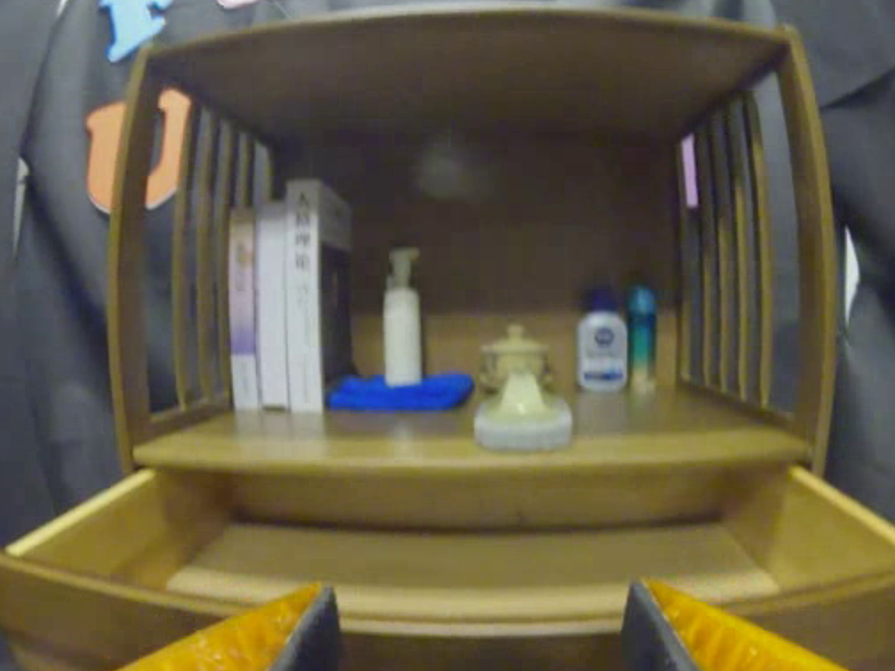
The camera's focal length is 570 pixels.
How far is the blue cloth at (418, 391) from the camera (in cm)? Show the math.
Physical size ~ 14.9 cm
Edge pixels: (331, 391), (471, 391)
Apparent size = 471 - 331 = 140 px
Distance from the camera = focal length * physical size / apparent size = 570 * 14.9 / 140 = 60.7 cm
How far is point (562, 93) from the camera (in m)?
0.527
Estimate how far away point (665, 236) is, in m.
0.710
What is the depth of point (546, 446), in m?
0.411
